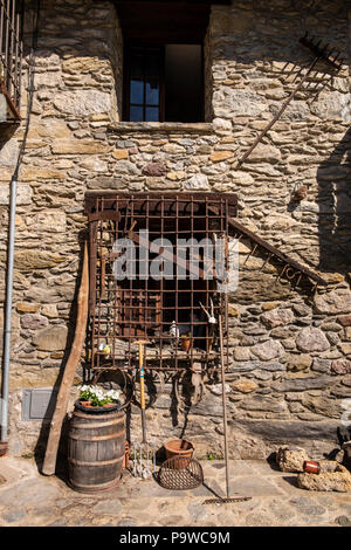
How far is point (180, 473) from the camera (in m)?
3.297
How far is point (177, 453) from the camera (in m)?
3.422
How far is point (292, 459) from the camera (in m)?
3.472
